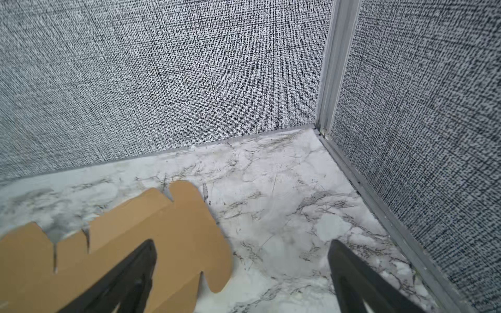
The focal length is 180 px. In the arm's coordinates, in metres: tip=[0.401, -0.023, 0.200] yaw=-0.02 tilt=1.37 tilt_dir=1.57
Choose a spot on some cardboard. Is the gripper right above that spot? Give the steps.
Cardboard: at (192, 246)
Spot straight below the gripper: below the picture
Error right in the picture ≈ -0.105 m
Error up in the picture ≈ 0.095 m
Picture right, in the arm's axes = (cos(yaw), sin(yaw)) = (cos(-0.02), sin(-0.02)) = (1.000, -0.020)
Picture up, in the arm's axes = (-sin(yaw), cos(yaw)) = (0.020, 1.000)
Move = error right × picture right + error up × picture up = -0.105 × (1.000, -0.020) + 0.095 × (0.020, 1.000) = (-0.103, 0.097) m
Goal = tip + move = (0.401, -0.023) + (-0.103, 0.097) = (0.298, 0.074) m
Distance to move = √((-0.103)² + 0.097²) = 0.141 m
Lined up (within 0.02 m)? 0.141 ≥ 0.02, so no
